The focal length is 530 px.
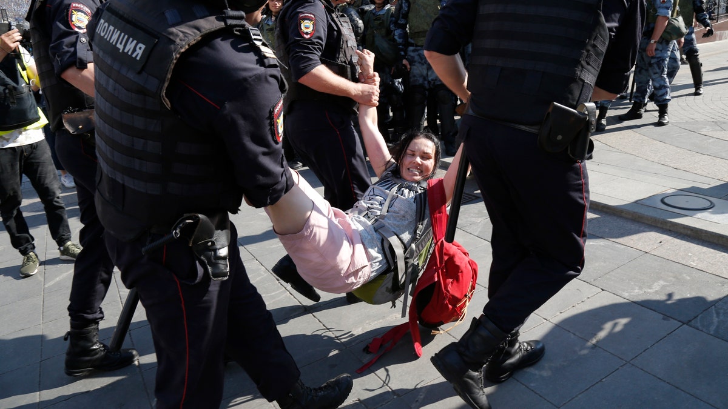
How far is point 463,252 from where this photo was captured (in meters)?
2.82

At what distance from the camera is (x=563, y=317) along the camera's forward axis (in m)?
2.81

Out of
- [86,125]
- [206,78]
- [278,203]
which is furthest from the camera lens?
[86,125]

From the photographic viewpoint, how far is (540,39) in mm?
1942

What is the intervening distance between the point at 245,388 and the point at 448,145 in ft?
14.8

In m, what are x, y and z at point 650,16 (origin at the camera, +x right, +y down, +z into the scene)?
(3.46, -2.28, 6.45)

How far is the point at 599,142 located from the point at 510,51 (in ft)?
15.9

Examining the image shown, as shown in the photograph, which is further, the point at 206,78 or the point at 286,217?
the point at 286,217

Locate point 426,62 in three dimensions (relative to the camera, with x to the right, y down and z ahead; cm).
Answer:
(76, -173, 646)

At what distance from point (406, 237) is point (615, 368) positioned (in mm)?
1099

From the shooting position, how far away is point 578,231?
207cm

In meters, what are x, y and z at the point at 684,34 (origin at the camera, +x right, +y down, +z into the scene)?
(3.92, -2.08, 6.52)

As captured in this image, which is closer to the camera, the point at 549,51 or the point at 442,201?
the point at 549,51

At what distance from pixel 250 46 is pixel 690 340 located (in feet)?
7.80

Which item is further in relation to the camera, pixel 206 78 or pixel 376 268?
pixel 376 268

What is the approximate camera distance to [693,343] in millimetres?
2492

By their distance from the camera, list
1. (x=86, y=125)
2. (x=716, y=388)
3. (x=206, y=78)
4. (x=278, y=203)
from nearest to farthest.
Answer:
(x=206, y=78)
(x=278, y=203)
(x=716, y=388)
(x=86, y=125)

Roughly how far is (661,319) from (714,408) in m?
0.64

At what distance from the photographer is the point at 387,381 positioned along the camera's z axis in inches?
98.2

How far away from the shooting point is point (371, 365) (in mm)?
2609

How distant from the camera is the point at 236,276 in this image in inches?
80.6

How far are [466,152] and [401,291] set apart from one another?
792mm

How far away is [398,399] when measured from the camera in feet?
7.77
